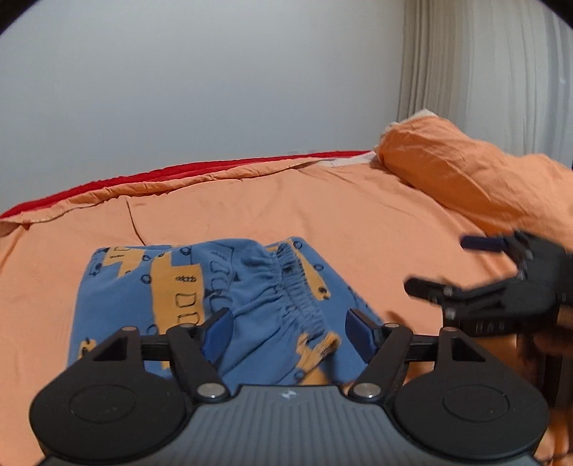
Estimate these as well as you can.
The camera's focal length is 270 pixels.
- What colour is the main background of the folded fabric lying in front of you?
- Dark blue
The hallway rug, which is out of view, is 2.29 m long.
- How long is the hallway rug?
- The hallway rug is 2.29 m long.
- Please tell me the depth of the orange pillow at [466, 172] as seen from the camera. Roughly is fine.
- 39 cm.
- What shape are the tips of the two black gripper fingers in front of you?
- The tips are rounded.
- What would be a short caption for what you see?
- Folded patterned cloth on a bed
